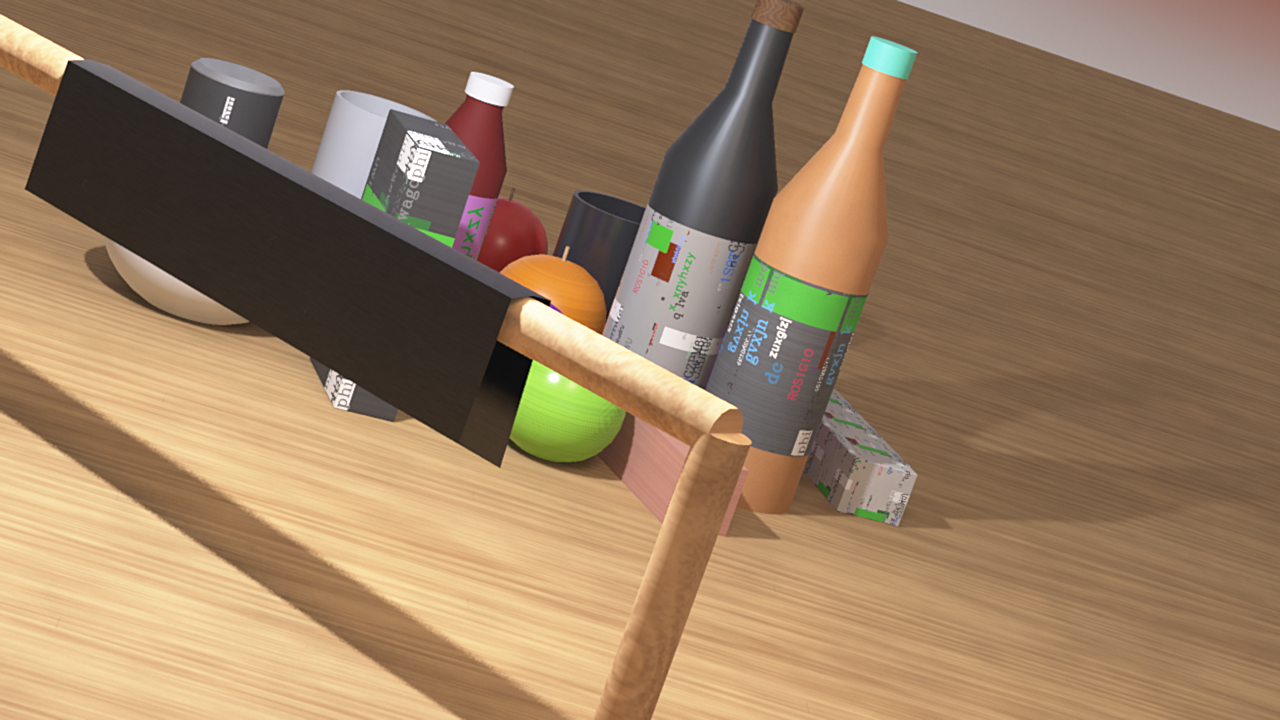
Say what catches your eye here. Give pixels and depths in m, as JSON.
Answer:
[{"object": "bottle", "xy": [707, 213], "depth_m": 1.717}]

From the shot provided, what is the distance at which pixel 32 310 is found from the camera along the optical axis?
160.8 centimetres

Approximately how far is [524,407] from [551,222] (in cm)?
77.2

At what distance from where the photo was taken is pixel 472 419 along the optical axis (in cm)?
124.9

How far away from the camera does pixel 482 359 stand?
120.4cm

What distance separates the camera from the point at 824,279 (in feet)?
5.507

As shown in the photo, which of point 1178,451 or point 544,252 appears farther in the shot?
point 1178,451

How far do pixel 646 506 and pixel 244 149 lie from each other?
1.422 feet

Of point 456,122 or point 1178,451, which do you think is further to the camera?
point 1178,451

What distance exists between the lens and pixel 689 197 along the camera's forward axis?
1719 mm

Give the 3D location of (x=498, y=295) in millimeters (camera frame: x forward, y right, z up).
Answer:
(1201, -62, 28)

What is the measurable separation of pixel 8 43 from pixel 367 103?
615 millimetres

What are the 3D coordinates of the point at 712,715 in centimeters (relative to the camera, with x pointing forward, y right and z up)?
(133.7, 3.5, -17.4)

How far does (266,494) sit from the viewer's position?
1.431 m

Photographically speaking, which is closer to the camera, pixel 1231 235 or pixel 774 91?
pixel 774 91

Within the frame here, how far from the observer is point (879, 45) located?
1.671 meters

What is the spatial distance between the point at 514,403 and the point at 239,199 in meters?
0.176

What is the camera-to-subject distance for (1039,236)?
131.66 inches
